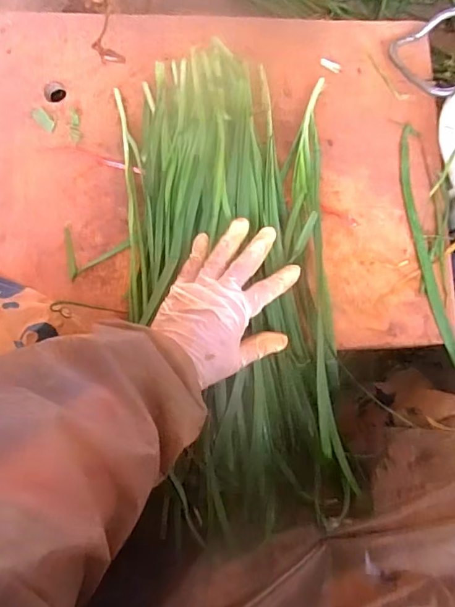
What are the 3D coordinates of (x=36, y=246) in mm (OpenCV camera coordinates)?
(-190, -57, 473)

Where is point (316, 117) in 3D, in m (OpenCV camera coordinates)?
(0.097, -0.203, 0.523)

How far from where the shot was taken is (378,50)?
54.0 cm

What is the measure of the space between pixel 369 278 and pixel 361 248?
1.31 inches

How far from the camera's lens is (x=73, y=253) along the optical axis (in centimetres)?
47.5

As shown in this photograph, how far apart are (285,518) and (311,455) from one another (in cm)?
6.8

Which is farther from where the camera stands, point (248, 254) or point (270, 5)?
point (270, 5)

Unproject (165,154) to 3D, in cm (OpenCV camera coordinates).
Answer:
(-6.0, -14.6, 46.8)

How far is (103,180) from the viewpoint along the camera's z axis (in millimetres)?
490

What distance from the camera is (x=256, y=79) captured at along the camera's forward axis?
49.0 centimetres

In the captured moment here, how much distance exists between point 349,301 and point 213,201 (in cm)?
17.8

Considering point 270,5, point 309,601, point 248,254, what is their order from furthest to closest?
point 270,5, point 248,254, point 309,601

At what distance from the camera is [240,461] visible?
0.468m

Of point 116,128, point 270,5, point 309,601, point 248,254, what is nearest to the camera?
point 309,601

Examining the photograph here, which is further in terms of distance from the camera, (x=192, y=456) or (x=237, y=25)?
(x=237, y=25)

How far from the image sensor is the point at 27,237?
1.558 feet

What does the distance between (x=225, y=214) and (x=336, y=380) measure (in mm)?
209

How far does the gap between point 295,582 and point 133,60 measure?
52.2 cm

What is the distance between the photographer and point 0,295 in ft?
1.484

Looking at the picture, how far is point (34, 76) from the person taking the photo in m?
0.495

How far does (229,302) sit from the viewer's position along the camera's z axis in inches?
16.33

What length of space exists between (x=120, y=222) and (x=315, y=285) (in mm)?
210
